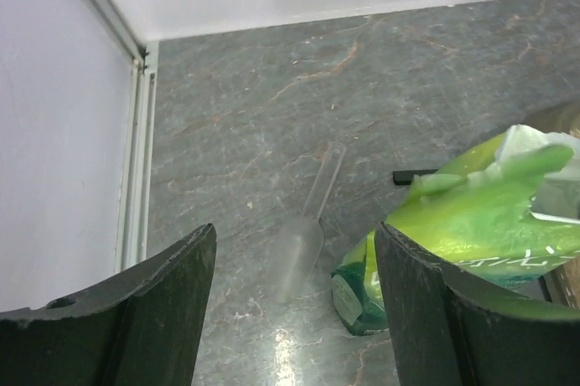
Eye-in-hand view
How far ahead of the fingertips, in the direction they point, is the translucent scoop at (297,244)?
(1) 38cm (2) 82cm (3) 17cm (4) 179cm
(3)

